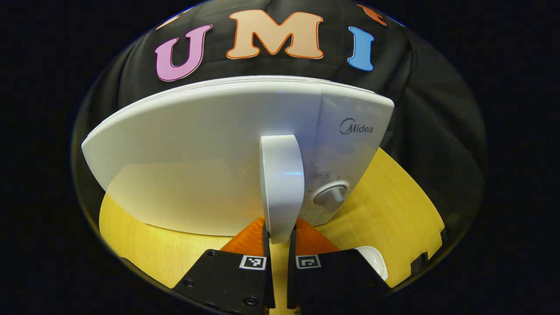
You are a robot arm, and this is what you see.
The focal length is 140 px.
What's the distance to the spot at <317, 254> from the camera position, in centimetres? Around 6.6 cm.
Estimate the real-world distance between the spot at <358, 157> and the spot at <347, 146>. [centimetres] Around 2.1 cm.
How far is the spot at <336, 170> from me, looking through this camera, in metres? Around 0.108 m.
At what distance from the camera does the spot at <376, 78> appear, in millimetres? Around 383 mm.
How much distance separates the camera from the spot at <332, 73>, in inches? Around 16.0 in.
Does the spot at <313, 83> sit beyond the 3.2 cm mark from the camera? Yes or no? Yes.
